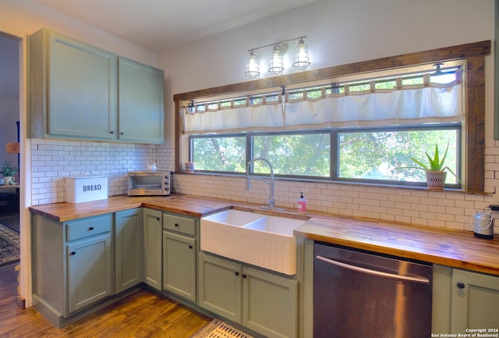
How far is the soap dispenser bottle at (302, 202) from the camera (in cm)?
211.1
